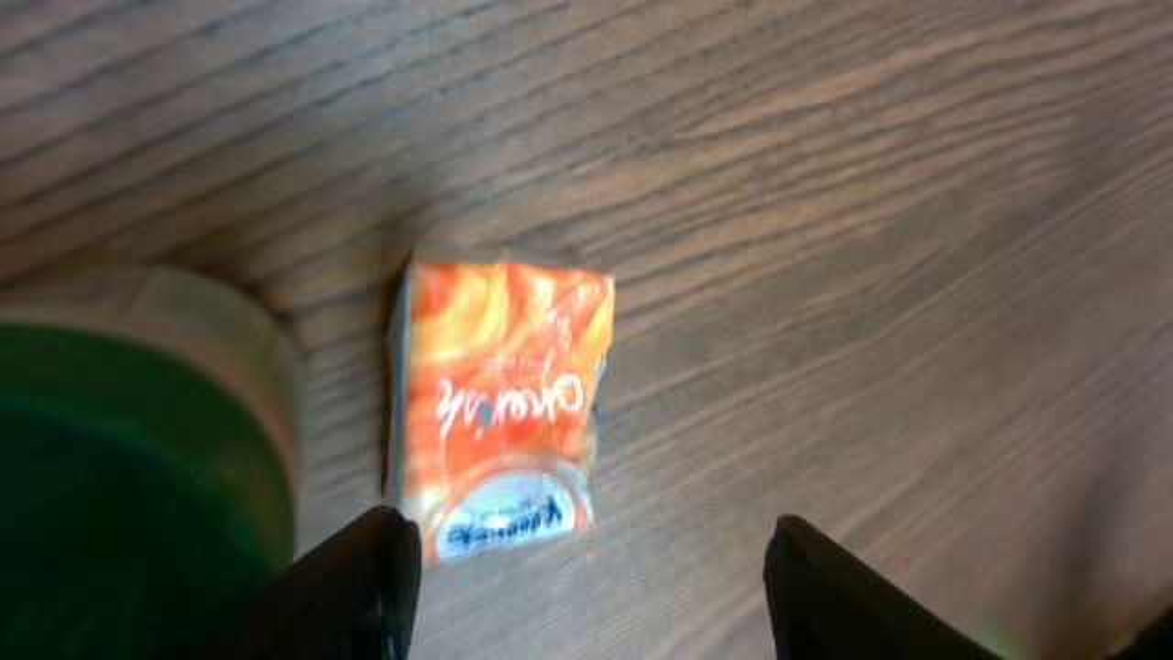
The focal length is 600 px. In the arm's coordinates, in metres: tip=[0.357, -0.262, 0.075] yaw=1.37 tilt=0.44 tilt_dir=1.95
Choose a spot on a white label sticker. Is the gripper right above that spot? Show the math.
White label sticker: at (515, 512)
Where the gripper would land: (505, 427)
Offset right in the picture ~ 0.001 m
Offset up in the picture ~ -0.021 m
Picture right, in the arm's axes = (cos(yaw), sin(yaw)) = (cos(1.37), sin(1.37)) = (0.199, 0.980)
Picture up, in the arm's axes = (-sin(yaw), cos(yaw)) = (-0.980, 0.199)
Move = offset right * picture right + offset up * picture up = 0.001 * (0.199, 0.980) + (-0.021) * (-0.980, 0.199) = (0.021, -0.003) m
New position = tip + move = (0.357, -0.262) + (0.021, -0.003) = (0.378, -0.265) m
Length of the move = sqrt(0.021**2 + (-0.003)**2) = 0.021 m
Lined up (within 0.02 m)? 0.021 >= 0.02, so no
